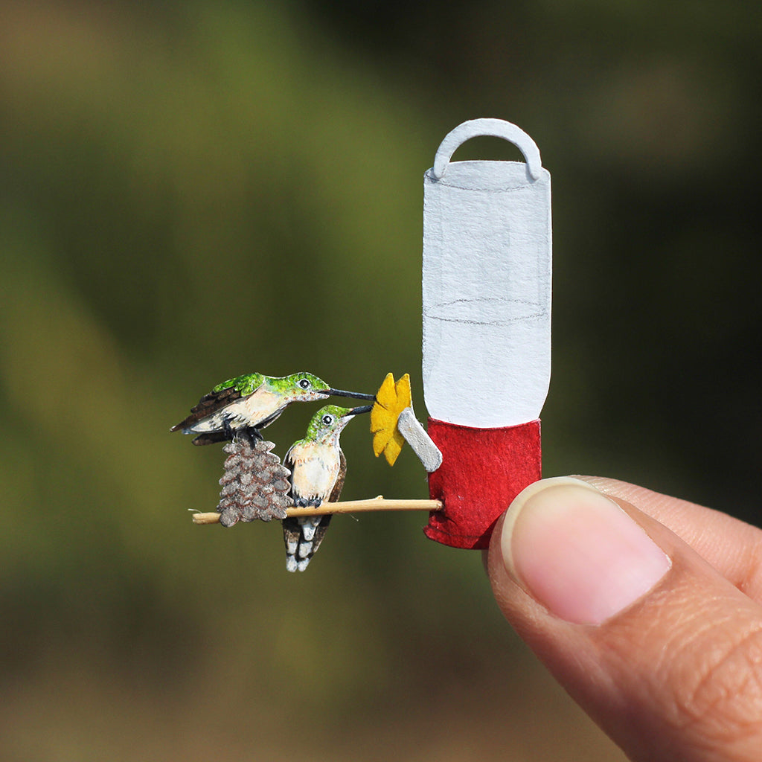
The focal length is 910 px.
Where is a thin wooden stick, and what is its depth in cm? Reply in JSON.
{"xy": [344, 507], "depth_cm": 8.9}
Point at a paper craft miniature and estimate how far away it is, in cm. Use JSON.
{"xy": [456, 369], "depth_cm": 8.9}
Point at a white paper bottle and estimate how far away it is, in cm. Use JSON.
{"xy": [487, 283], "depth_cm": 8.7}
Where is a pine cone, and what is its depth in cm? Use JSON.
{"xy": [252, 483], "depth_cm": 8.8}
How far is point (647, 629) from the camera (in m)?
0.078
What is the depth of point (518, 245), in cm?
8.6
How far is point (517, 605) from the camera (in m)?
0.087
